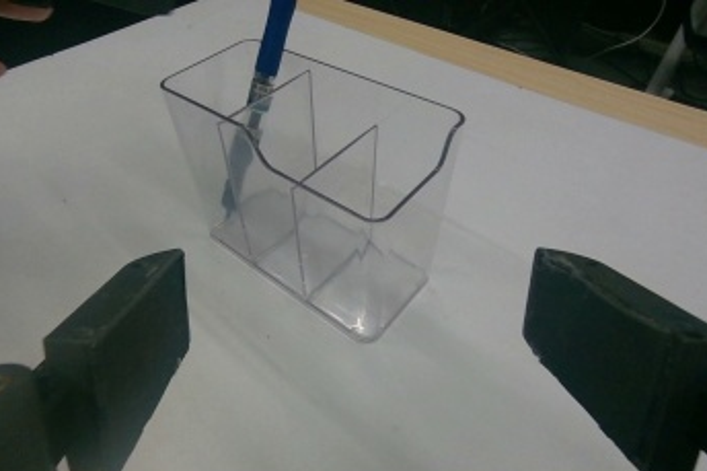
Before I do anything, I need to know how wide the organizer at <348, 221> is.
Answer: The organizer at <348, 221> is approximately 13.3 cm in width.
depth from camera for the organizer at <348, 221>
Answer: The z-distance from the camera to the organizer at <348, 221> is 16.8 cm.
